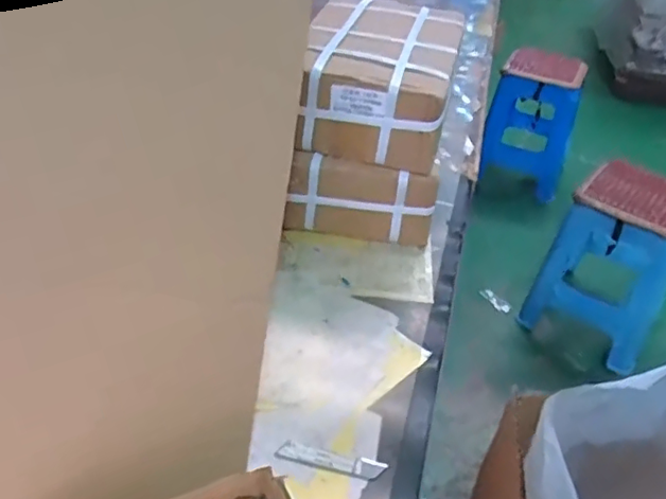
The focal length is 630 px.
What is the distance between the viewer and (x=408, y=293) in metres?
0.81

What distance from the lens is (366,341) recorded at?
0.74 metres

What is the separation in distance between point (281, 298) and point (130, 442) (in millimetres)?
290

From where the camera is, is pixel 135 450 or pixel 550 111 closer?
pixel 135 450

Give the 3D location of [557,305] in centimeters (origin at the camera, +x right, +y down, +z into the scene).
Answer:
(61.8, 15.5, 173.8)

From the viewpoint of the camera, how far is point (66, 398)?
1.699 feet

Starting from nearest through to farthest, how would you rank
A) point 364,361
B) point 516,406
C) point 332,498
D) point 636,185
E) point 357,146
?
point 516,406 < point 332,498 < point 364,361 < point 357,146 < point 636,185

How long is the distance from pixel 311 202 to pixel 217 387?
0.35 metres

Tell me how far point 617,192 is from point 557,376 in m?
0.53

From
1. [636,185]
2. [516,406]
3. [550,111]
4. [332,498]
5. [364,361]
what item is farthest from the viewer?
[550,111]

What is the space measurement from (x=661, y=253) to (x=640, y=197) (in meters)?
0.15

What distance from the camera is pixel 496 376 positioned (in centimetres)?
178.1

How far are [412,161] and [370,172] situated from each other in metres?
0.06

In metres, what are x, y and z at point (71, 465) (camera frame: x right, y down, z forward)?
(-0.212, 0.175, 0.512)

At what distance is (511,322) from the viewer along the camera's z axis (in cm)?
181.4

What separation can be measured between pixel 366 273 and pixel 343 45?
0.30 meters

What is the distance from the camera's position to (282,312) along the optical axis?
0.74 metres

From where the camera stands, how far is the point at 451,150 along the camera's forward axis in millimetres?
1076

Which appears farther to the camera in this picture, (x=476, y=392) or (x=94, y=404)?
(x=476, y=392)

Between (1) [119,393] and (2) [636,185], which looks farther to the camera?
(2) [636,185]

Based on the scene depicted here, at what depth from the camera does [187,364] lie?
0.56 metres

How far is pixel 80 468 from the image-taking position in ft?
1.69

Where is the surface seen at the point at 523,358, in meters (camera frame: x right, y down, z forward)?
(0.538, 0.309, 1.780)
